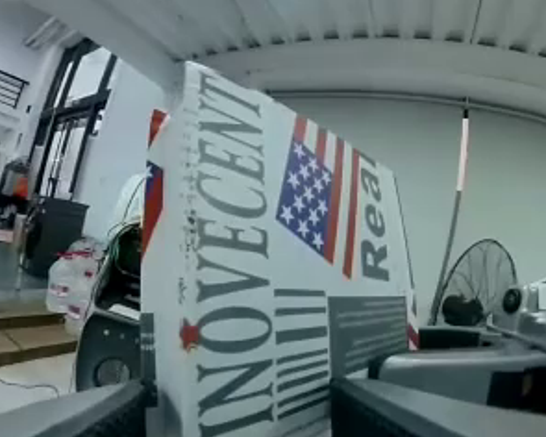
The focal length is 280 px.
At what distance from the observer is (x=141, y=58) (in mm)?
2453

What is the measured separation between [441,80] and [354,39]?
0.710m

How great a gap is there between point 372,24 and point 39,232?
3270 mm

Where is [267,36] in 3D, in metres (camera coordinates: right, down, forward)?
(-0.012, -1.528, 2.187)

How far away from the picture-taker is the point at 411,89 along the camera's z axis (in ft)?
6.617

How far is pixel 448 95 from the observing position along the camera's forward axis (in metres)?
1.936

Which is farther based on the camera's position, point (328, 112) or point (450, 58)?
point (328, 112)

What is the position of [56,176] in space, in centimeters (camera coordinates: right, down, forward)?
(-370.9, -81.8, 405.2)

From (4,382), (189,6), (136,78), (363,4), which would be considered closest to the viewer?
(4,382)

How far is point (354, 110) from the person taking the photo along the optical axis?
89.71 inches

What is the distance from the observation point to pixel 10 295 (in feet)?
5.257

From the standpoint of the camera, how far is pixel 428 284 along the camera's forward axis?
188.1 centimetres

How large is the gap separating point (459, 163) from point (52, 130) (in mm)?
6333

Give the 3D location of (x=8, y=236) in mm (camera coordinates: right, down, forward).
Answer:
(-4073, 172, 3254)

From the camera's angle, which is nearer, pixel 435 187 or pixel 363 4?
pixel 363 4

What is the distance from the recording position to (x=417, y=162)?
6.697ft

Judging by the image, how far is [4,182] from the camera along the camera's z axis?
406.5 centimetres

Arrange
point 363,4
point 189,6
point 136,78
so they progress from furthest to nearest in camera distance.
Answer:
1. point 136,78
2. point 189,6
3. point 363,4

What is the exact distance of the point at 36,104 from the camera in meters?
4.872

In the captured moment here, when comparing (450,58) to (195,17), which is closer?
(450,58)

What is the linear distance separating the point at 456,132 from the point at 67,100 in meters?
6.203

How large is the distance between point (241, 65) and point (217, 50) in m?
0.327

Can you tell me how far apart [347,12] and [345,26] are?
0.149 m
